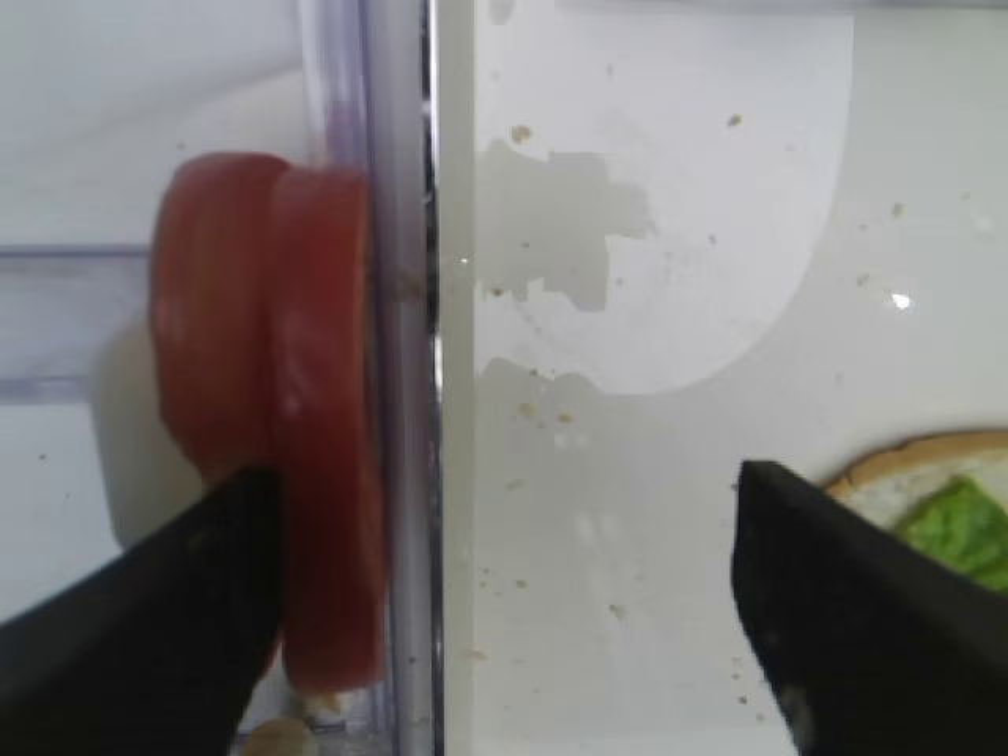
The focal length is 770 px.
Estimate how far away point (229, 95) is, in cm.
15.2
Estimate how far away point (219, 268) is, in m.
0.106
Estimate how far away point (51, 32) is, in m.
0.145
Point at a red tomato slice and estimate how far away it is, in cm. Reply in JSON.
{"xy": [317, 263], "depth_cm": 10.6}
